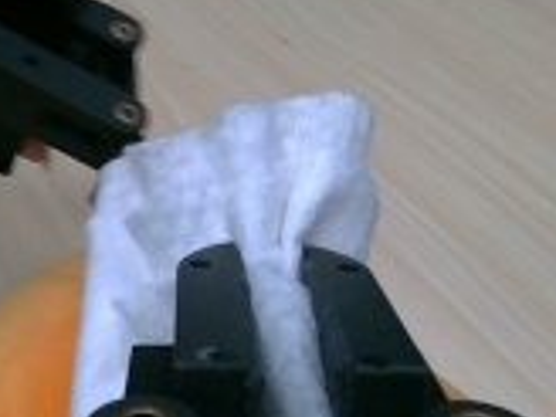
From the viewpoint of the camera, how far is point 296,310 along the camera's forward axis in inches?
3.72

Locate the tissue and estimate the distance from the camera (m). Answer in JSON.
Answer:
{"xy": [255, 184], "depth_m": 0.128}

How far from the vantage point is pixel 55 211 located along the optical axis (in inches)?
11.81

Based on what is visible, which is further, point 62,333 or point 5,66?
point 5,66

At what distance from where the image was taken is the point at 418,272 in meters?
0.29

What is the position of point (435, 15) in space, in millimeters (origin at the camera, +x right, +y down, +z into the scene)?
(88, -110, 440)

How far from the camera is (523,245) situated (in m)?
0.31

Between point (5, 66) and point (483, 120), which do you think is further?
point (483, 120)

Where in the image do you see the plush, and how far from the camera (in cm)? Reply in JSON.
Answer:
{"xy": [22, 391], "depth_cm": 10.0}

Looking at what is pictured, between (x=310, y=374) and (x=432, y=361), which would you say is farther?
(x=432, y=361)

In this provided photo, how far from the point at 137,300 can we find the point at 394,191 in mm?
236

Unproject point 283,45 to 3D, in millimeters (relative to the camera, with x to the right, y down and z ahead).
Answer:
(2, -87, 405)

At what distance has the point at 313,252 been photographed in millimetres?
107

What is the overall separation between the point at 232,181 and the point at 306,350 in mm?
48

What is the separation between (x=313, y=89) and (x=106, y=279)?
0.924 feet

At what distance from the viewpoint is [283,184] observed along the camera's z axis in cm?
13.1

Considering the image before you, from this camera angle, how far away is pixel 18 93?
157mm

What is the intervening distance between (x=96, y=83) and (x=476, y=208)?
0.21 meters

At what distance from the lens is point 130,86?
0.571ft
